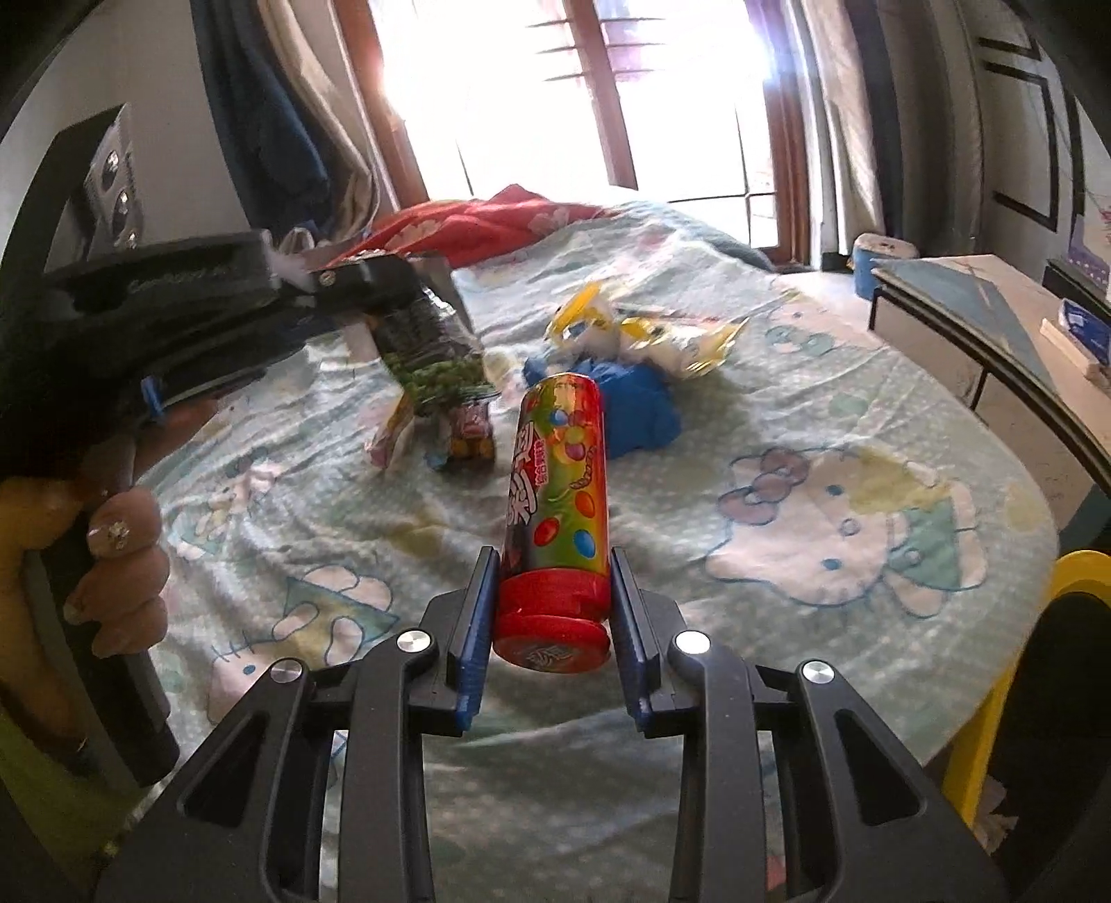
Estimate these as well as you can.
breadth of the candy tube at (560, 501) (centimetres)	2.8
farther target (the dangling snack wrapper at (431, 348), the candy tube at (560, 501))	dangling snack wrapper
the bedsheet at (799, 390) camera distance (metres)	0.192
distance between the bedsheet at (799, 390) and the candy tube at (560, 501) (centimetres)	15.6
